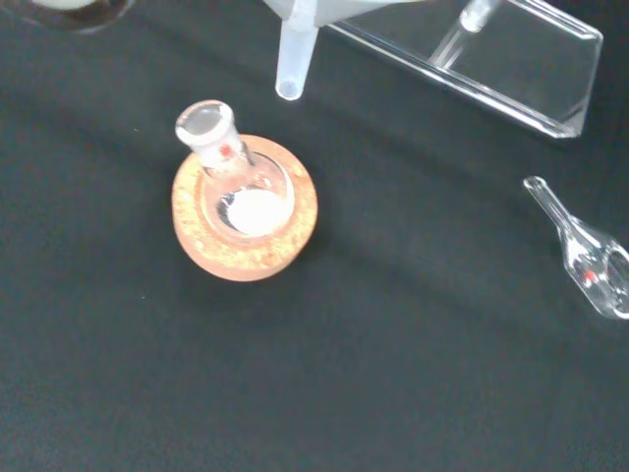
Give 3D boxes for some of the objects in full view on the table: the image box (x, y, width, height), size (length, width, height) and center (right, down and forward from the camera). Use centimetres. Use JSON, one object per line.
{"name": "clear glass adapter", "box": [176, 100, 119, 143], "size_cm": [6.2, 5.0, 8.1], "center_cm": [-3.8, -3.2, 32.0]}

